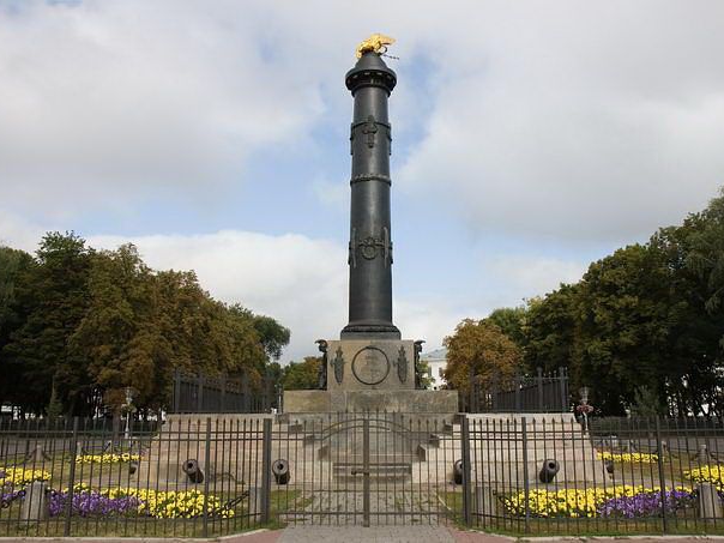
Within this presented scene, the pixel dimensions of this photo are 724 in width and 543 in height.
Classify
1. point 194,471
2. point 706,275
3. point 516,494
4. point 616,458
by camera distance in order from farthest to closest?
point 706,275
point 616,458
point 194,471
point 516,494

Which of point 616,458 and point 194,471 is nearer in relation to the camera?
point 194,471

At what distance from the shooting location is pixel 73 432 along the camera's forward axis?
10850mm

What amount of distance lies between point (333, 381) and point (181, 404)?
4240 mm

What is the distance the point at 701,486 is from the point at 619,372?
34846 millimetres

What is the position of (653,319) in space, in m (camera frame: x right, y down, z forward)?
(18.79, 3.09, 43.05)

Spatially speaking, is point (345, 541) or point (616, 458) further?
point (616, 458)

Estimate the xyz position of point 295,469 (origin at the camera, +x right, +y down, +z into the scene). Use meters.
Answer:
(-1.45, 4.32, 14.76)

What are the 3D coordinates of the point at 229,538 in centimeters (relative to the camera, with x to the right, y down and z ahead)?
(-191, 386, 977)

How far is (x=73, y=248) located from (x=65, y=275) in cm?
194

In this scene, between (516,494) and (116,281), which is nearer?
(516,494)

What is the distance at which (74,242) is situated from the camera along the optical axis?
47.7 meters

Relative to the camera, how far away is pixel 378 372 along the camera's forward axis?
63.3 feet

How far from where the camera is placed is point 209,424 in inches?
427

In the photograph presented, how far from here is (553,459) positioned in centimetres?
1411

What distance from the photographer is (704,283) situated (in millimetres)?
41929

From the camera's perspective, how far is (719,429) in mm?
11143

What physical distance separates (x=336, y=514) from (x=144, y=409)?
36.1 m

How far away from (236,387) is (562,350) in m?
35.4

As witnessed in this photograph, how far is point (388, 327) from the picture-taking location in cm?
2005

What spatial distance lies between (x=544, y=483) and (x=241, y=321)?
50004mm

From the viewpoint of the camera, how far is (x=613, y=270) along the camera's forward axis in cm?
4608

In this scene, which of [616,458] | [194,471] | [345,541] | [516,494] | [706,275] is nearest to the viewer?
[345,541]
